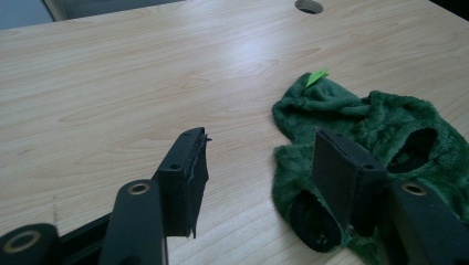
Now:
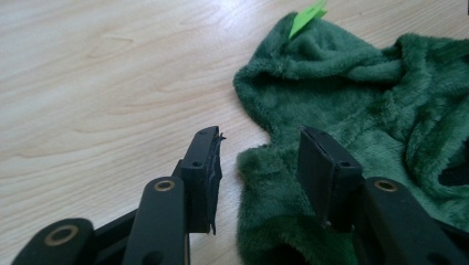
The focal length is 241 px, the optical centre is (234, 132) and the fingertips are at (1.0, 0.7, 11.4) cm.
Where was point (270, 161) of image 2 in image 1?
[293, 151]
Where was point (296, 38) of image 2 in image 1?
[310, 87]
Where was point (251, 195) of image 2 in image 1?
[281, 169]
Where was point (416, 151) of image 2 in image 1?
[376, 154]
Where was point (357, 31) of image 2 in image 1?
[348, 87]
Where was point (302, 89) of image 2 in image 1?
[312, 117]
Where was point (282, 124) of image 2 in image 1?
[300, 134]
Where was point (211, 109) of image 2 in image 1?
[257, 124]
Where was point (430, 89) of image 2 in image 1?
[385, 121]
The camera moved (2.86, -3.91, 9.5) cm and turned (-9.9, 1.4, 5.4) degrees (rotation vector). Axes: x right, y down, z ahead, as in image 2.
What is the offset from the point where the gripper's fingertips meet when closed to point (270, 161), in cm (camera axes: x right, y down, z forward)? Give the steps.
In image 1: (293, 151)
Lens distortion: small
Without the rotation = (293, 151) rotated by (9.9, -1.4, -5.4) degrees = (287, 104)
Disparity in y = 104 − 161 = -57 px
Pixels from centre = 104 − 132 = -28 px
Depth = (focal length × move down − pixels from centre × move ahead) / disparity = (241 × (-3.91) − (-28) × 9.5) / (-57) = (-942.31 − (-266)) / (-57) = -676.31 / (-57) = 11.9 cm
Right of the camera = (x − centre x) × depth / focal length = (270 − 234) × 11.9 / 241 = 1.8 cm
Down from the camera = (y − centre y) × depth / focal length = (161 − 132) × 11.9 / 241 = 1.4 cm
From the fingertips = (right, down, depth) − fingertips = (1.8, 1.4, 11.9) − (1.0, 0.7, 11.4) = (0.8, 0.7, 0.5) cm
If I closed now, would that point be between the fingertips? yes
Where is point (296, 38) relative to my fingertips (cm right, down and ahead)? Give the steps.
In image 1: (310, 87)
Lens distortion: small
Without the rotation = (310, 87) rotated by (9.9, -1.4, -5.4) degrees = (301, 35)
Disparity in x = 301 − 296 = 5 px, too small to triangulate
Estimated depth ≈ 14.2 cm
Right of the camera = (x − centre x) × depth / focal length = (296 − 234) × 14.2 / 241 = 3.7 cm
Down from the camera = (y − centre y) × depth / focal length = (38 − 132) × 14.2 / 241 = -5.5 cm
From the fingertips = (right, down, depth) − fingertips = (3.7, -5.5, 14.2) − (1.0, 0.7, 11.4) = (2.7, -6.2, 2.8) cm
If I closed now, would that point be between the fingertips? no
